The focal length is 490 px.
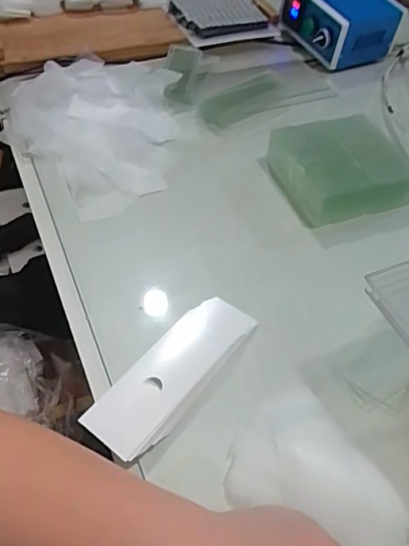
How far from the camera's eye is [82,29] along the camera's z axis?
813mm

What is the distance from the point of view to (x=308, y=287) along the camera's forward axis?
569 mm

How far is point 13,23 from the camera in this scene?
78.2 cm

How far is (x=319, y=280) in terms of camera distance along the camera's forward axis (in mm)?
567

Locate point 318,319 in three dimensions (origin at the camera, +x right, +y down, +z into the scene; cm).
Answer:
(13.5, 5.5, 57.9)

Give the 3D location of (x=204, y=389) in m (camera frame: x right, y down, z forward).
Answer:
(0.000, 0.102, 0.421)

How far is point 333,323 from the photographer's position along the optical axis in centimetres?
58.3

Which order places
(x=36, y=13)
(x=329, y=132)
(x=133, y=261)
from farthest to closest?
(x=36, y=13) > (x=329, y=132) > (x=133, y=261)

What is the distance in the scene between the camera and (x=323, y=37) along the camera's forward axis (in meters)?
0.795

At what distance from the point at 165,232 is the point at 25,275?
28.5 cm

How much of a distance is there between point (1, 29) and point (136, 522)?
0.785 m

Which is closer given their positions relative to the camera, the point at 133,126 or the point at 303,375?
the point at 303,375

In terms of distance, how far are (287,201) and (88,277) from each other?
0.873ft

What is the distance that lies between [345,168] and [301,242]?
106 millimetres

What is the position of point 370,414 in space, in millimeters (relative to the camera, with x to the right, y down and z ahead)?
(149, 127, 433)

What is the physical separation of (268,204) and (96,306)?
0.799ft

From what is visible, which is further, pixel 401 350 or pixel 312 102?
pixel 312 102

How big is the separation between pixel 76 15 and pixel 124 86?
0.256 m

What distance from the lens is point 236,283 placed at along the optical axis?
552 millimetres

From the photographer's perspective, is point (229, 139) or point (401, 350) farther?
point (229, 139)

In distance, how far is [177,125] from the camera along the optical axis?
0.684m

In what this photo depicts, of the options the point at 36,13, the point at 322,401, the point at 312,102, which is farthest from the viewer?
the point at 36,13

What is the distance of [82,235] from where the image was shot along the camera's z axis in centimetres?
55.2
